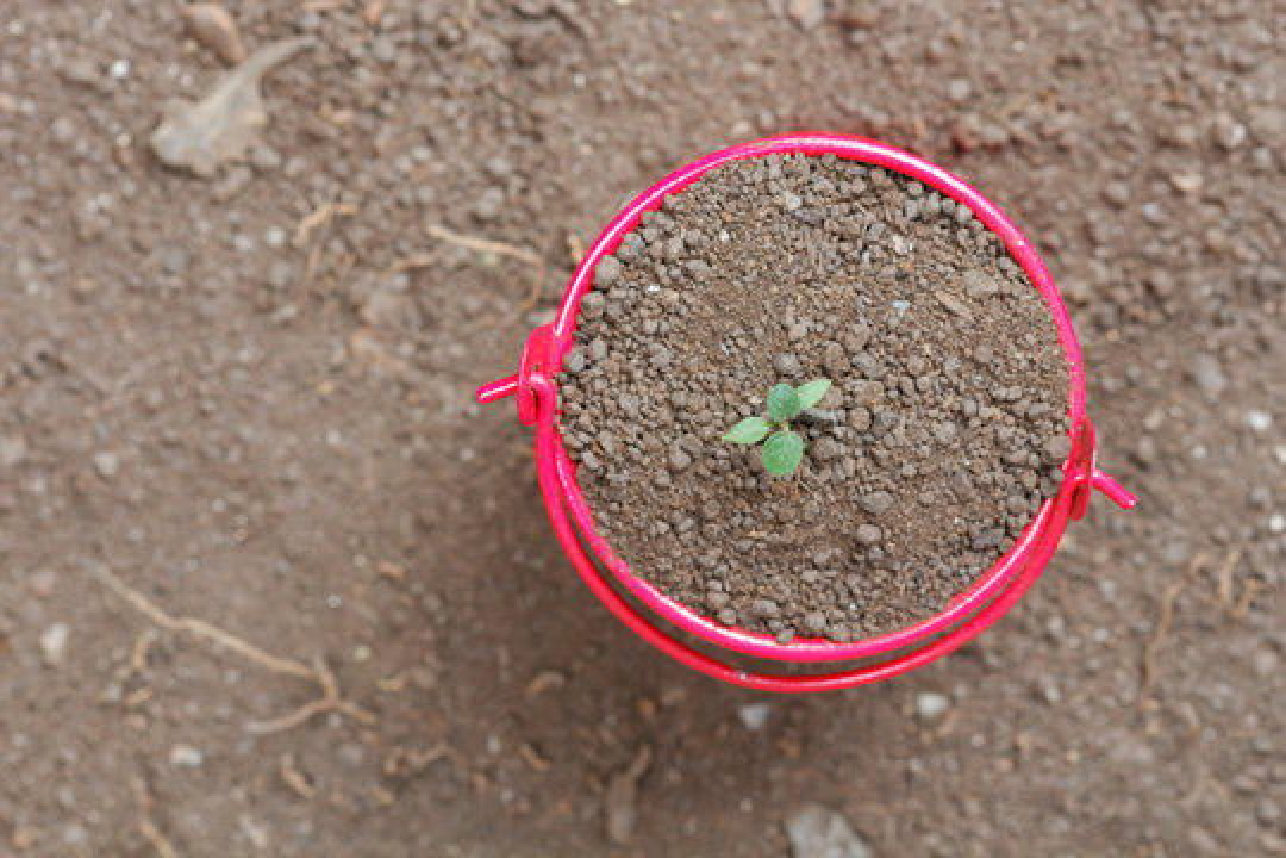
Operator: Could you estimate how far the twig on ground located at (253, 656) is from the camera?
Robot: 43.0cm.
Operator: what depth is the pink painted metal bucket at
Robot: 34.9cm.
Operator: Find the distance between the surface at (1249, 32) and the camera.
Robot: 41.2cm.
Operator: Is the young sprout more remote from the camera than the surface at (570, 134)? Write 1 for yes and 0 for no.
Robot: 0
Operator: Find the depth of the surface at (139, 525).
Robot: 43.0cm.
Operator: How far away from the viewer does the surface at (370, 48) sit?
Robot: 42.1cm.
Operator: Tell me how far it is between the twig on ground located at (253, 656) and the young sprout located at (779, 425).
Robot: 16.6cm.
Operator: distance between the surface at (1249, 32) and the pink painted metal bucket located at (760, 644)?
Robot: 19.5cm.
